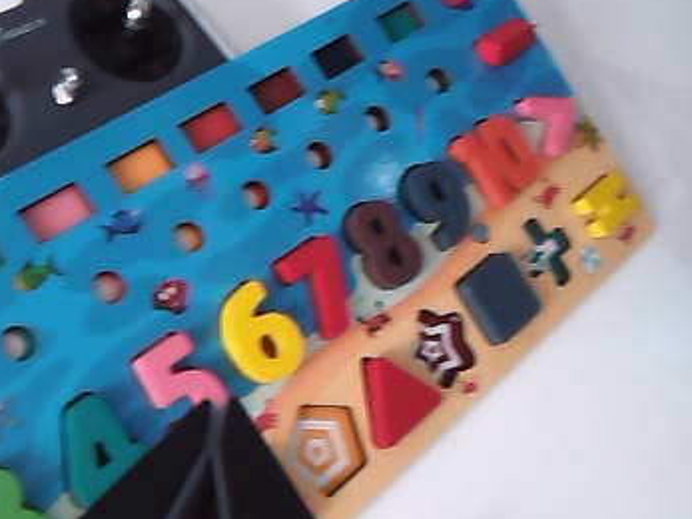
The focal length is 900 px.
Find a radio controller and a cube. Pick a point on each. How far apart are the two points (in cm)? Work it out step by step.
Radio controller: pixel (0, 80), depth ~ 33.4 cm
Cube: pixel (499, 296), depth ~ 38.0 cm
Gap in the image plane ~ 21.1 cm
Depth gap = 38.0 - 33.4 = 4.6 cm
Straight-line distance = sqrt(gap in the image plane**2 + depth gap**2) = sqrt(21.1**2 + 4.6**2) = 21.6 cm
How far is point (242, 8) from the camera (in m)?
0.47
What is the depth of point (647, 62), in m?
0.53
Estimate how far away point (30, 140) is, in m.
0.33
